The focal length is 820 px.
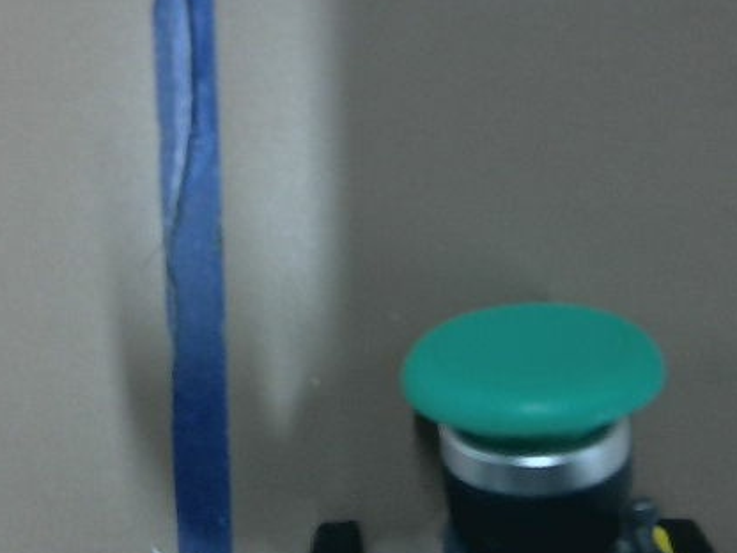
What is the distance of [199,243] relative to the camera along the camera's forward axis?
0.474ft

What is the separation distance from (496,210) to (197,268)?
0.053 m

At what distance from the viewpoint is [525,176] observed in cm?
13.7

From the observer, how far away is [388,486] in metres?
0.152

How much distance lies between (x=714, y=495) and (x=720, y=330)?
0.032 metres

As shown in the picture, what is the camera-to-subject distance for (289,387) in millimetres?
149

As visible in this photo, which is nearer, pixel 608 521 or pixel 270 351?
pixel 608 521

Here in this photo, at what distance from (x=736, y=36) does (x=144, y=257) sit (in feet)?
0.347

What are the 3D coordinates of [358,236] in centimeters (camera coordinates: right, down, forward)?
(-0.2, -0.7, 14.2)

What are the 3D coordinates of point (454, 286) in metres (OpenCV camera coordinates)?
(0.015, 0.002, 0.143)

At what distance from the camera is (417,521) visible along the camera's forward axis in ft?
0.502

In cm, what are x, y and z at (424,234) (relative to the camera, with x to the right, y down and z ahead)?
(1.0, -0.7, 14.1)

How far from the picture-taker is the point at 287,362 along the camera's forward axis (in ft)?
0.485

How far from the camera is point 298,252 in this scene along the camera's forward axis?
14.3 centimetres

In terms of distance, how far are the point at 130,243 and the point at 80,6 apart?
0.129 feet

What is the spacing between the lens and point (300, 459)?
152mm

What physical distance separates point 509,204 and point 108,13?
0.073 m

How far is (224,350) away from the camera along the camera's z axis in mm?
148

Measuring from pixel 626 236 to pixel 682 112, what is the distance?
23mm

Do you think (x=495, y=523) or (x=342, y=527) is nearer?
(x=495, y=523)
